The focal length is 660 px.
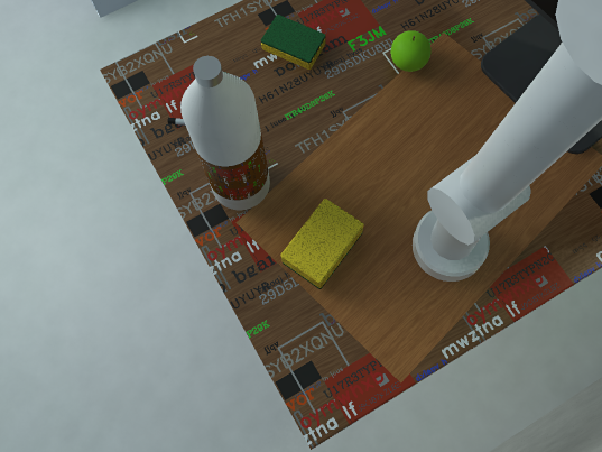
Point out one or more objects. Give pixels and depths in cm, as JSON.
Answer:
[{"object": "bottle", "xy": [227, 135], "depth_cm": 76.8}, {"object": "sponge", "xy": [322, 243], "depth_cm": 92.7}]

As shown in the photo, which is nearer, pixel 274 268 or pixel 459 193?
pixel 459 193

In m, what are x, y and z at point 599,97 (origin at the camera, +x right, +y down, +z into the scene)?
(0.208, -0.090, 0.458)

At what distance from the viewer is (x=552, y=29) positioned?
3.496ft

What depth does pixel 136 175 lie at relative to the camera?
1914 millimetres

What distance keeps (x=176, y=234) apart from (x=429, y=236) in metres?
1.060

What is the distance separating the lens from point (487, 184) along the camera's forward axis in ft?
2.191

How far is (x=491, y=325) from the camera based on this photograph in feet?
3.014

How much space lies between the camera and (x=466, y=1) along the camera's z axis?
1101mm

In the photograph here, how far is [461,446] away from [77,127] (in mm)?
1386

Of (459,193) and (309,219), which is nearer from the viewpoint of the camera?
(459,193)

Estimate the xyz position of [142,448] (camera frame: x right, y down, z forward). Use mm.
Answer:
(-391, 550, 1664)

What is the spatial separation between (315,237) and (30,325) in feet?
3.765

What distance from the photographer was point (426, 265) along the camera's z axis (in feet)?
3.015

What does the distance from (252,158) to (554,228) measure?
0.455 metres

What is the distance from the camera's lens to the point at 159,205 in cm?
188.0

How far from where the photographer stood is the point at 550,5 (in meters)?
0.948
